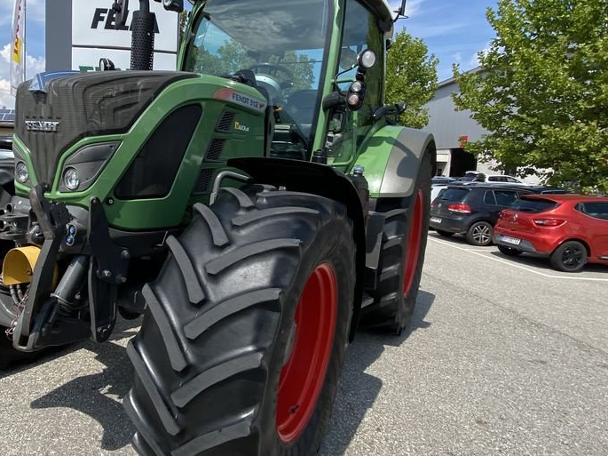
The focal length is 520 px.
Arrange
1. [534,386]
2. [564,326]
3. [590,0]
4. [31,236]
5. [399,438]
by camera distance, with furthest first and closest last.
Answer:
[590,0] → [564,326] → [534,386] → [399,438] → [31,236]

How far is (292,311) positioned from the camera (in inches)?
73.0

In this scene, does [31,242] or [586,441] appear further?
[586,441]

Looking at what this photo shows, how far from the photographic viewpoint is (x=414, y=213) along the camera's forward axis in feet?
16.0

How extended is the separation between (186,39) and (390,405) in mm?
2833

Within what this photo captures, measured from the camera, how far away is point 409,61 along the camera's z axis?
1085 inches

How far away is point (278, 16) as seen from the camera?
3.45 meters

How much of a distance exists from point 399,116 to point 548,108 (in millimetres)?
9211

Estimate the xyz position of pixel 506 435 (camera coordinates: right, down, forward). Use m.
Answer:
(1.06, 1.11, 3.01)

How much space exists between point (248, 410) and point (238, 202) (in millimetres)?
772

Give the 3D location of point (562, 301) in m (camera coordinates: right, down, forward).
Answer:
(3.07, 0.88, 6.84)

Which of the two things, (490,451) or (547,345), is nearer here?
(490,451)

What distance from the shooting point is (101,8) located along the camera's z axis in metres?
7.89

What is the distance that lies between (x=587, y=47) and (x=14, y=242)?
42.7 feet

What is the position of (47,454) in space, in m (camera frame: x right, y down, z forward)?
(-1.16, 1.02, 2.21)

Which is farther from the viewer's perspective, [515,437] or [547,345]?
[547,345]

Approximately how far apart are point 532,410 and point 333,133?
2.09 metres

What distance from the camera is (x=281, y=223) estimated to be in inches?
75.8

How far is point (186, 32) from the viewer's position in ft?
12.2

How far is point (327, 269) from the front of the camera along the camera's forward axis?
2.34 m

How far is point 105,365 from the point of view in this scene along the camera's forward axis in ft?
10.3

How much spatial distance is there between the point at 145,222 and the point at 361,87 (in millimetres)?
1714

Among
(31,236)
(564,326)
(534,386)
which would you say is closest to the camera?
(31,236)
